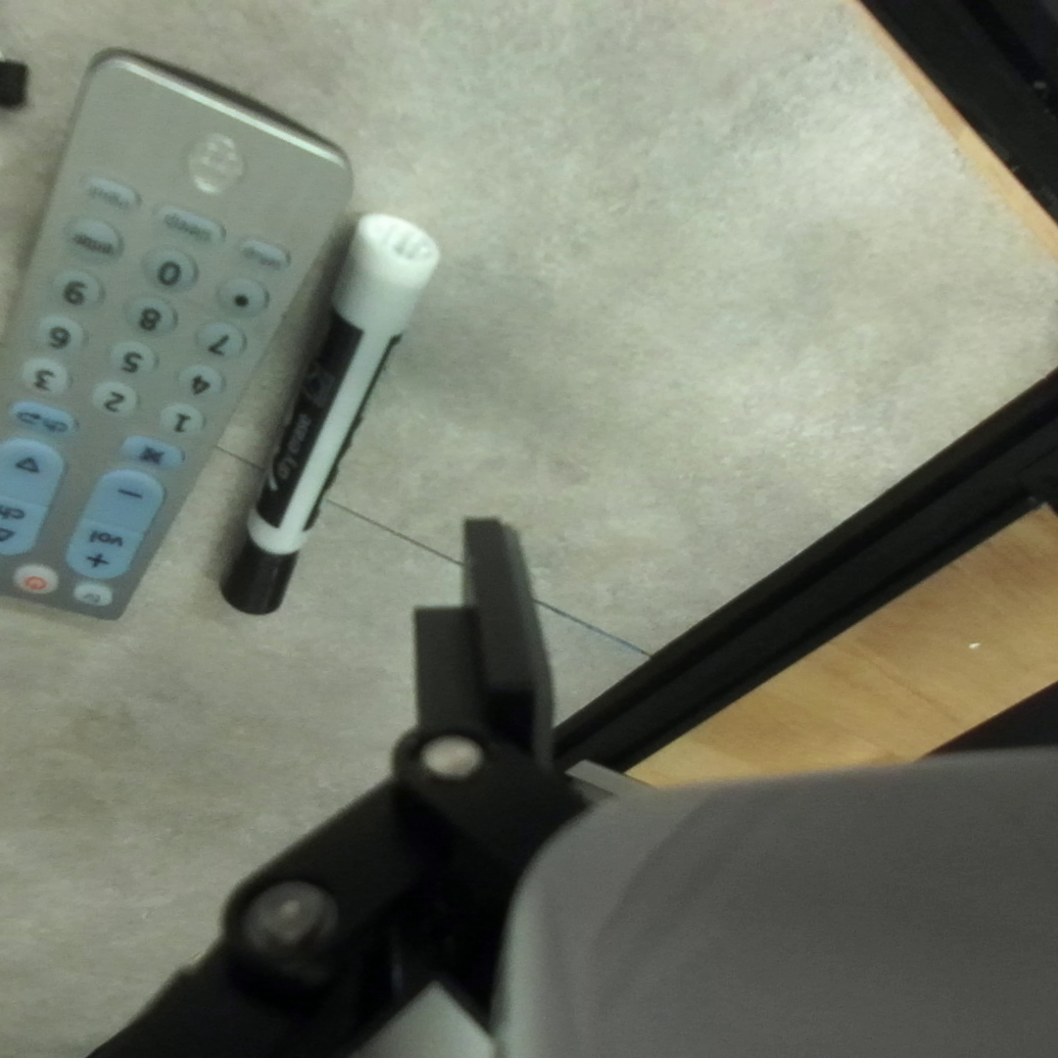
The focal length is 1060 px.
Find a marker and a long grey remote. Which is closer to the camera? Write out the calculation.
Marker: pixel (381, 284), depth ~ 21.8 cm
Long grey remote: pixel (198, 189), depth ~ 18.9 cm
Comparison: 18.9 < 21.8
Closer to the camera: long grey remote
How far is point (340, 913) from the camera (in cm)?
9.5
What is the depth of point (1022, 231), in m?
0.245
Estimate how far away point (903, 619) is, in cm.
35.1
